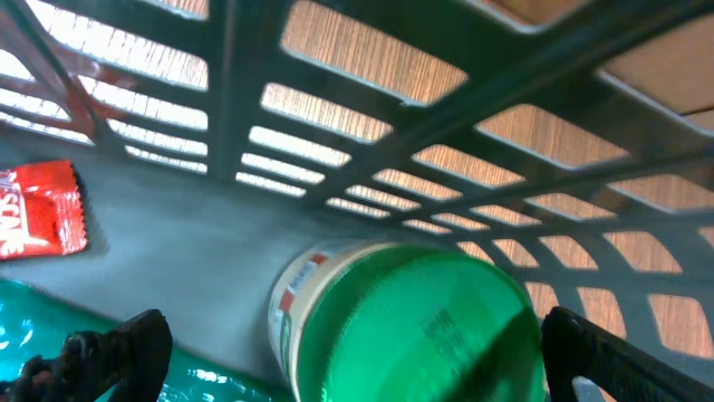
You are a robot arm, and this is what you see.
> Am I to the right of the red sachet seen at (x=40, y=202), meaning I should slide left?
Yep.
> Seen from my wrist camera, is the red sachet seen at (x=40, y=202) above or below my line, and how far? Report lengths in cm.
1.5 cm up.
> Distance from the jaw tips to the red sachet seen at (x=40, y=202) along the approach axis? Report lengths in cm.
Roughly 4.4 cm.
